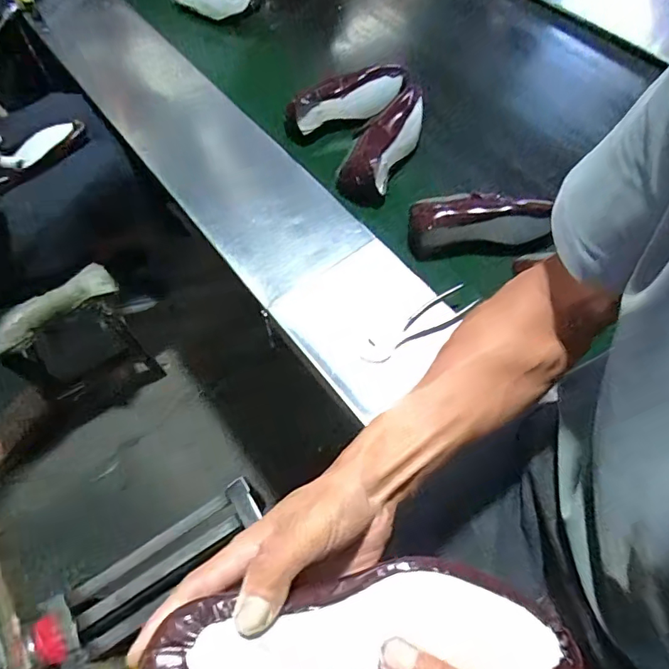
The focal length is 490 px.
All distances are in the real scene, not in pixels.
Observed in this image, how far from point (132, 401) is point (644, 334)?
144.2 centimetres

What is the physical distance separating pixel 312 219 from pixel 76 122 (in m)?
0.557

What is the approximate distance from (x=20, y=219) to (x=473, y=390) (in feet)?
3.418

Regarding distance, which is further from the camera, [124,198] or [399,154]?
[124,198]

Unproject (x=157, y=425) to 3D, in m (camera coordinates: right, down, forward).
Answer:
(-0.516, 0.266, 1.444)

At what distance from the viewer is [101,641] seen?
0.967m

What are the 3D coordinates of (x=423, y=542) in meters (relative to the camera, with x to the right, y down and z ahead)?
(0.082, 0.191, 0.454)

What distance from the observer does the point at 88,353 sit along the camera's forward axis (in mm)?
1369

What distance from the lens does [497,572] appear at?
0.449m

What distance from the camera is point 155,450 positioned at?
1410 mm

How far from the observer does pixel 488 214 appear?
803 millimetres

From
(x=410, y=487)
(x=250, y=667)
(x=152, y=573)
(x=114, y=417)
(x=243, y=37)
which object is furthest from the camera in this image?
(x=114, y=417)

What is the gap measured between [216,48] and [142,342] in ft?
2.767

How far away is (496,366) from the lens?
15.36 inches

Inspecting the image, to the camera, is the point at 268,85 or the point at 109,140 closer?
the point at 109,140

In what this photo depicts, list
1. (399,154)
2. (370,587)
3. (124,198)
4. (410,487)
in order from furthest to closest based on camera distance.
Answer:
(124,198) → (399,154) → (410,487) → (370,587)

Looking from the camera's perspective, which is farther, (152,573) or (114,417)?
(114,417)

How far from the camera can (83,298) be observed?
3.584 ft

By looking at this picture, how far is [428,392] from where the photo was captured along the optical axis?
386 millimetres

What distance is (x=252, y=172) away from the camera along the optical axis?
2.952 ft

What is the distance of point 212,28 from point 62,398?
1052 mm

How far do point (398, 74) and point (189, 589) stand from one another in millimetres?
1013

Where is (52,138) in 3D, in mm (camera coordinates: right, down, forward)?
(-576, -401, 1011)
